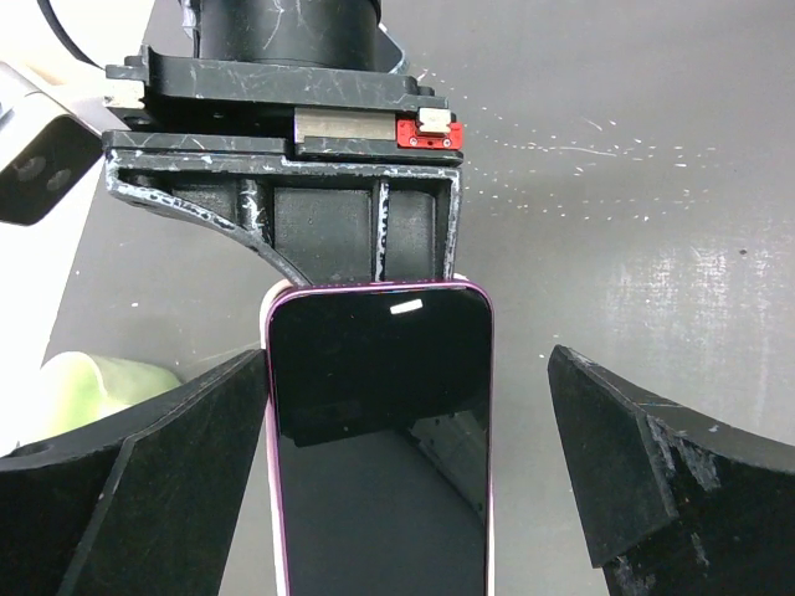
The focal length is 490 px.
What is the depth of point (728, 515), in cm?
6.6
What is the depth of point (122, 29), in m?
0.601
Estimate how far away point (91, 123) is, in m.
0.151
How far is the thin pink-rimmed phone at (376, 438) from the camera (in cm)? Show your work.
Real size ≈ 7.1 cm
Edges: (267, 438), (488, 438)
Size in the image = 488 - 267 = 221 px
Distance from the camera = focal length * real size / size in the image = 490 * 7.1 / 221 = 15.7 cm
